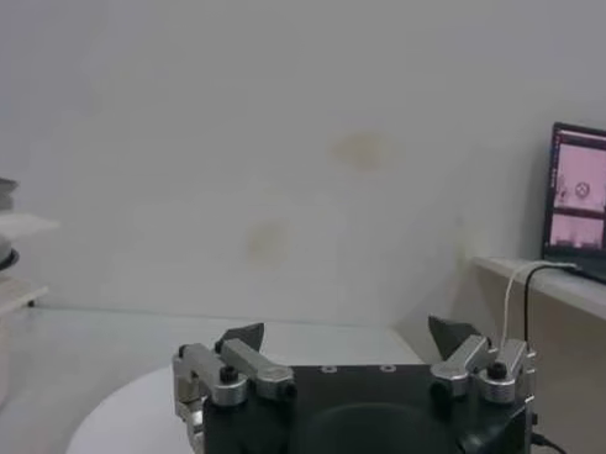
Operator: What's the depth of the point at <314, 333> in this frame (m)? Just the number.
Robot: 0.683
Operator: depth of the point at <25, 368>
I need it in m. Just the number.
Robot: 0.494
Operator: Give me the depth of the point at <214, 133>. I need it in m. Just the number.
Robot: 0.683
Operator: What's the distance to the point at <414, 24> from the camera position (m)? Just the number.
Robot: 0.697
